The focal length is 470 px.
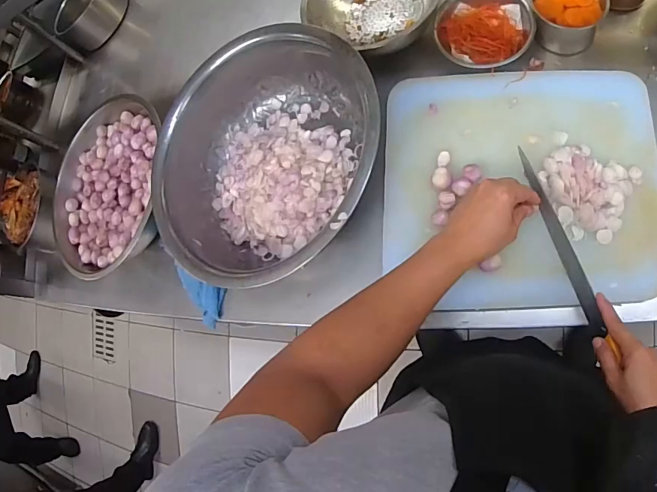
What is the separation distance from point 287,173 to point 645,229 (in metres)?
0.512

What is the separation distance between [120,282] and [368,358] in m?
1.101

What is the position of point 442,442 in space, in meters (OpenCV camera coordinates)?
(0.058, 0.113, 0.242)

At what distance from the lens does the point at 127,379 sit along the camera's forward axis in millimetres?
1885

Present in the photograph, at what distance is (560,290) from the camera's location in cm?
56.0

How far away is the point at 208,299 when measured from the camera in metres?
0.738

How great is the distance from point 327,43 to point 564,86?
34.0 centimetres

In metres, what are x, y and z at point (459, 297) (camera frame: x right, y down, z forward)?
(0.174, 0.070, 0.603)

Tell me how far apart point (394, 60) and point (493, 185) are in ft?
1.289

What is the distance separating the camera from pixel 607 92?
1.771 ft

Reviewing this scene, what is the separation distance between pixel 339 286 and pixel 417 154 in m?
0.215

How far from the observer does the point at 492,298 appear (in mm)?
581

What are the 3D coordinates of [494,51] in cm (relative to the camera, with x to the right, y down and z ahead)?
(23.2, -29.1, 61.2)

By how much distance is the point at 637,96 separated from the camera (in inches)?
20.64

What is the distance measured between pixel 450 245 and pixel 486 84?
0.898ft

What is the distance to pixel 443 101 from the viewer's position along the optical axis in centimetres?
62.8

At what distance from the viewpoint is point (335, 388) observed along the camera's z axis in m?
0.419

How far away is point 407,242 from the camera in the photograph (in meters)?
0.621
